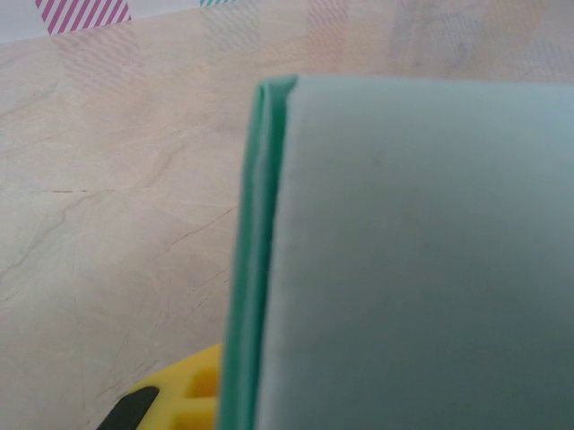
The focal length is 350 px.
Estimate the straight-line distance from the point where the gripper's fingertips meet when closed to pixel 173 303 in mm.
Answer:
60

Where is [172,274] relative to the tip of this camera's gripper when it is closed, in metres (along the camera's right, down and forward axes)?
(-0.046, -0.011, 0.051)

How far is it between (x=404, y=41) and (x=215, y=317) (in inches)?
12.51

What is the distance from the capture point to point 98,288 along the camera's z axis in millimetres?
139

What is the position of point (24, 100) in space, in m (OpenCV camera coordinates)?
(-0.184, -0.082, 0.249)

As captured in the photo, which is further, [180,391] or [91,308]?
[91,308]

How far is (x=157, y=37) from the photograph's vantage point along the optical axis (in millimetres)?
338

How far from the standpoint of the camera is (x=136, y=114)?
0.235 meters

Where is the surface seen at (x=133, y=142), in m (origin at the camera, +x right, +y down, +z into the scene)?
(-0.089, -0.044, 0.211)

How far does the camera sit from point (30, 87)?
26.4cm

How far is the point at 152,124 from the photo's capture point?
22.6 cm

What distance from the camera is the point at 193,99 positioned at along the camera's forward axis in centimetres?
24.9

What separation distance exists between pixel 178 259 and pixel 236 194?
0.046m

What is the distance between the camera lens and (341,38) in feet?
1.097

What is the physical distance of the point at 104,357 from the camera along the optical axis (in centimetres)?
12.0

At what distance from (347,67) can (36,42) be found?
0.292 m

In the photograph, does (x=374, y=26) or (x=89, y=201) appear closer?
(x=89, y=201)

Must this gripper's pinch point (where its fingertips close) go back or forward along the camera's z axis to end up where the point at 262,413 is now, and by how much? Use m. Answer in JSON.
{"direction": "back", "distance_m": 0.037}

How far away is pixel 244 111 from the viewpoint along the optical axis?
0.778 ft

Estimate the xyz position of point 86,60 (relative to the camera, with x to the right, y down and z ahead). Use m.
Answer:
(-0.168, -0.134, 0.300)

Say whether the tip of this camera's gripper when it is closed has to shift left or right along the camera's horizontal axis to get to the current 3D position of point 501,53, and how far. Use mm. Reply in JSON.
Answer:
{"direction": "right", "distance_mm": 196}

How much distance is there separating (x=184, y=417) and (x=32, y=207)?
16.2cm

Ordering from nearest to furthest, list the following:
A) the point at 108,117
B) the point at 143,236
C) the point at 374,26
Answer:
1. the point at 143,236
2. the point at 108,117
3. the point at 374,26

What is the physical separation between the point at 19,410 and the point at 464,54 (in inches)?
14.79

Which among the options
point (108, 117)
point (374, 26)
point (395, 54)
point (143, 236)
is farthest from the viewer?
point (374, 26)

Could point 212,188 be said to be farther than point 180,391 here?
Yes

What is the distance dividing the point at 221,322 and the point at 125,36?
329 millimetres
